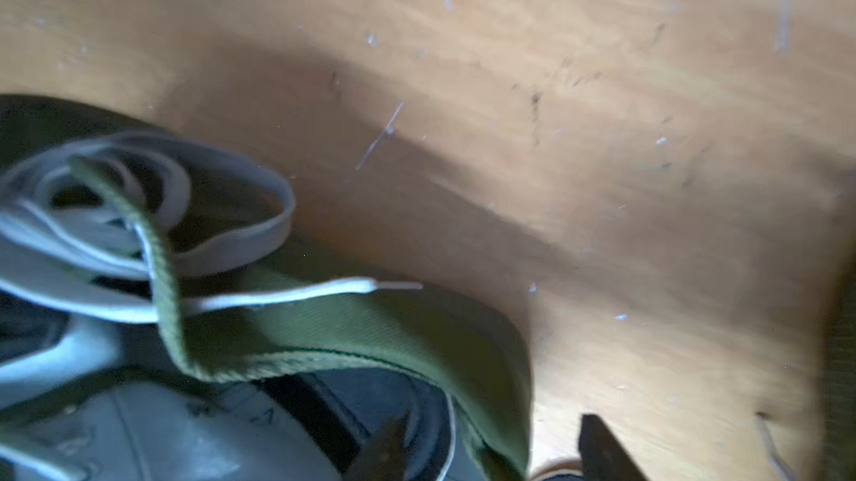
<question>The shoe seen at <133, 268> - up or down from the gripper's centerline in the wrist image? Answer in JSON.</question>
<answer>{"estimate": "up"}</answer>
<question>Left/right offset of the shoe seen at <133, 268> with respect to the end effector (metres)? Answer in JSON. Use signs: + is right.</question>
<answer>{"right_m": -0.097}</answer>
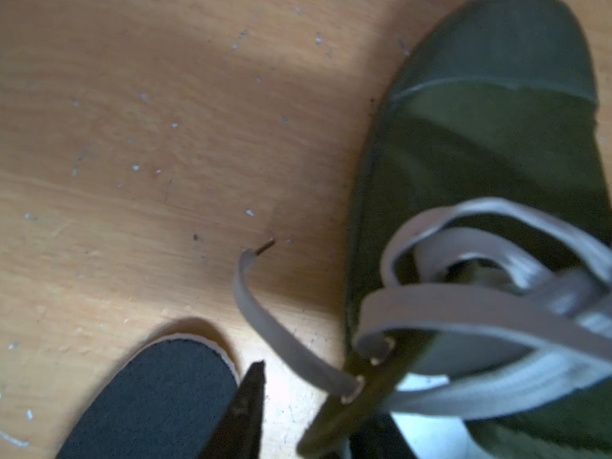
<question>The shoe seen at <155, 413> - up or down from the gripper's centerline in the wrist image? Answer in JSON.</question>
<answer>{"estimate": "down"}</answer>
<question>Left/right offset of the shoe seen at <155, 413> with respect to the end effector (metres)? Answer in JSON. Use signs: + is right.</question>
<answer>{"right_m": -0.066}</answer>
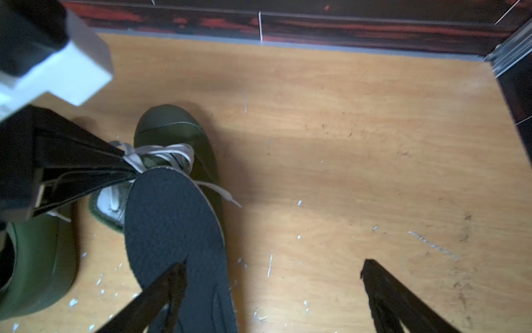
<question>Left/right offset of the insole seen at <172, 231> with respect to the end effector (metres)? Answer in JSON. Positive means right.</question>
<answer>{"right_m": -0.087}</answer>
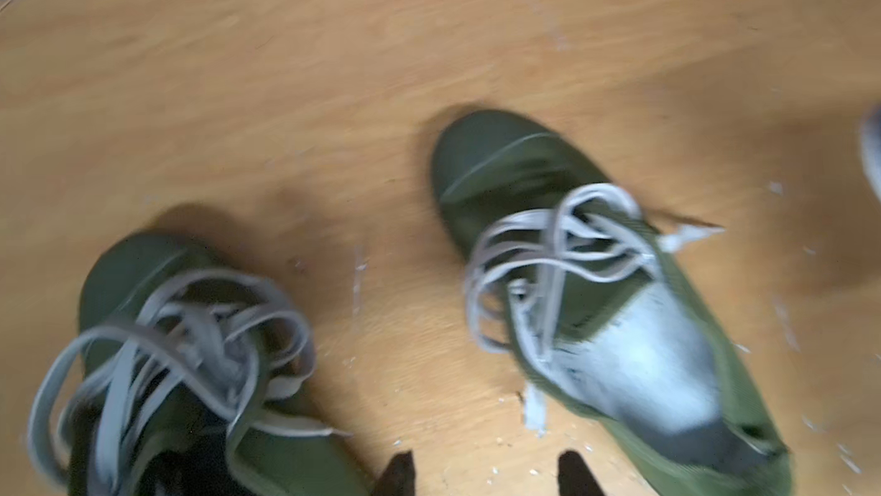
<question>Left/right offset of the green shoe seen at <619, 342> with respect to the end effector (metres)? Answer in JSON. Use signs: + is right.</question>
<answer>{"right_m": 0.086}</answer>
